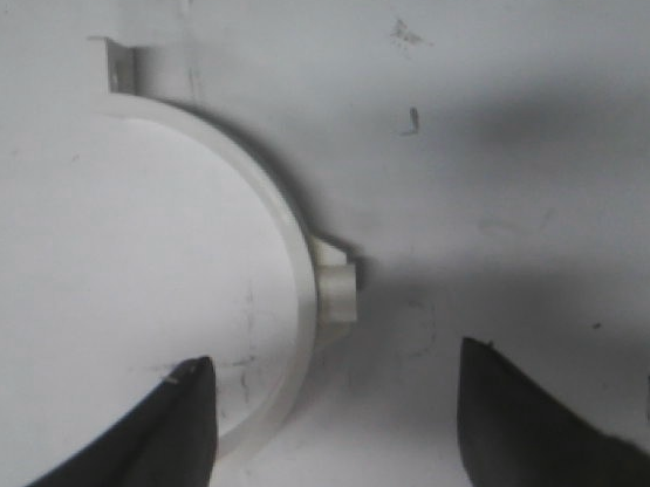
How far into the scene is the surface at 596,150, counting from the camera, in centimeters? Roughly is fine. 18 centimeters
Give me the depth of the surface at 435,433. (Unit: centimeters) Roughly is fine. 19 centimeters
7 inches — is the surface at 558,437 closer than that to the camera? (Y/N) Y
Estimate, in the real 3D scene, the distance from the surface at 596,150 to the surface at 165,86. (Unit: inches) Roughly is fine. 5 inches
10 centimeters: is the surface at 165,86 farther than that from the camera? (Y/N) Y
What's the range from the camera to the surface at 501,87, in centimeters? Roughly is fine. 18 centimeters
